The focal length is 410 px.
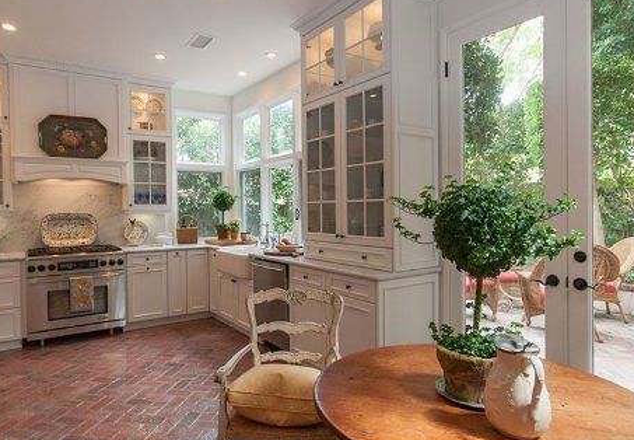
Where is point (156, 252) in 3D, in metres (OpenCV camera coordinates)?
(-1.87, 0.38, 4.57)

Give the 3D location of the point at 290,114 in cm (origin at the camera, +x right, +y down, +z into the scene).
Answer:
(-34, -127, 481)

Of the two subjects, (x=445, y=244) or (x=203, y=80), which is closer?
(x=445, y=244)

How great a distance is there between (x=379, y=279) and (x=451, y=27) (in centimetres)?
187

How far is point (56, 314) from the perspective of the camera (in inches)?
155

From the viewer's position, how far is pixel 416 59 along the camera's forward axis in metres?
2.92

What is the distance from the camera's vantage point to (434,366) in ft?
5.13

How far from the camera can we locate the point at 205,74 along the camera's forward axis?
4856mm

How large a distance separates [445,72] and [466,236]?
2131 millimetres

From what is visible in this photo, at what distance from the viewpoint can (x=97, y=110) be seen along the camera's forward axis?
14.5 feet

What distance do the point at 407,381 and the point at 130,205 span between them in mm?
4256

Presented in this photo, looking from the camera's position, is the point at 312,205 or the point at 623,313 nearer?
the point at 623,313

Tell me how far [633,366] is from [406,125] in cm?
184

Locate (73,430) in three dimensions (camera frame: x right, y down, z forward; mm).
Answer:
(-1505, 1294, 2428)

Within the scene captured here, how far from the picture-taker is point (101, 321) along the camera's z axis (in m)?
4.16

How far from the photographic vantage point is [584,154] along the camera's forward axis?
2.33 m

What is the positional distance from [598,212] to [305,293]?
164 cm

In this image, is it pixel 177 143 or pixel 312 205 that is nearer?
pixel 312 205

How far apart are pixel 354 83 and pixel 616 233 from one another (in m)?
1.87

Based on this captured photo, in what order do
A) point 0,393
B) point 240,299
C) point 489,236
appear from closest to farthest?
point 489,236, point 0,393, point 240,299

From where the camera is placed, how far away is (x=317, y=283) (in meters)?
3.28

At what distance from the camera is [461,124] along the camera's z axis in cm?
297

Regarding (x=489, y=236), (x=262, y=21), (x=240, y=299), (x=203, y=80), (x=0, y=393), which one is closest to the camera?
(x=489, y=236)
